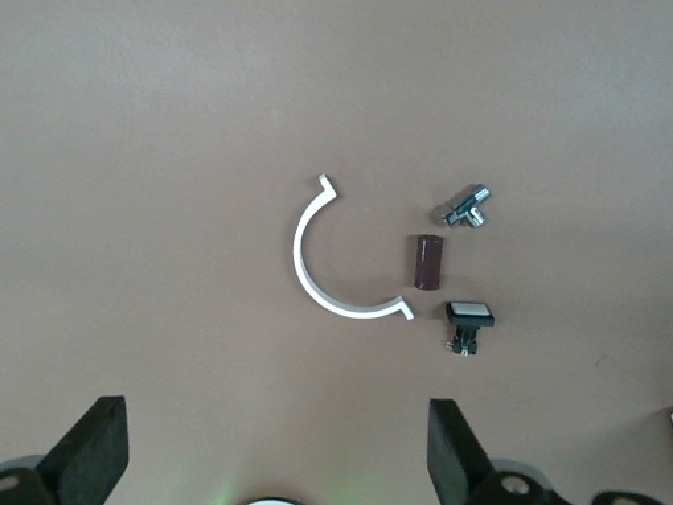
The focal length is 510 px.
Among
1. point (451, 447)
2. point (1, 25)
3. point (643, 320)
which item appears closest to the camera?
point (451, 447)

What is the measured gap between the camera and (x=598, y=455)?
2.238 ft

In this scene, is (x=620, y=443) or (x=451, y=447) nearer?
(x=451, y=447)

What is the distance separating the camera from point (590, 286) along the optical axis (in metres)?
0.628

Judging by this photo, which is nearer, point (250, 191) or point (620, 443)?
point (250, 191)

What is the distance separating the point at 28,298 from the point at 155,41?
358 millimetres

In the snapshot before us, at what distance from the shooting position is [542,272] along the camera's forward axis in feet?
2.046

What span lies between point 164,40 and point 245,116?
0.124 metres

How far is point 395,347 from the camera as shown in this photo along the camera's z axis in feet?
2.118

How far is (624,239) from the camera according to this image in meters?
0.614

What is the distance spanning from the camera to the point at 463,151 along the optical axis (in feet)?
1.931

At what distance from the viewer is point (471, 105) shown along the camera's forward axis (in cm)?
57.7

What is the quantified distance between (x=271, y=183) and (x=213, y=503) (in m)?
0.445

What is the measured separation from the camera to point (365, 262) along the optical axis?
0.620 metres

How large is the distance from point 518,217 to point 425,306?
151mm

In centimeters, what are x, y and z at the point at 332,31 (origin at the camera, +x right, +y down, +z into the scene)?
(-0.5, -24.5, 55.8)

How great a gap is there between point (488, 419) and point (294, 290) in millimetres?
300

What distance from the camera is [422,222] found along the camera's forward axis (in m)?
0.609

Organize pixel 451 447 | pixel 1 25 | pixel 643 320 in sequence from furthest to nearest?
pixel 643 320 > pixel 1 25 > pixel 451 447

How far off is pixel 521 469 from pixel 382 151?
0.452 m

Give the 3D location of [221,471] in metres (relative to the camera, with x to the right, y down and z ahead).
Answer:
(-0.155, 0.293, 0.688)

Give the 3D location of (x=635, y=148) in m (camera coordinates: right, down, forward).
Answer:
(0.337, -0.118, 0.589)

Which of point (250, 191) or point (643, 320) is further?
point (643, 320)
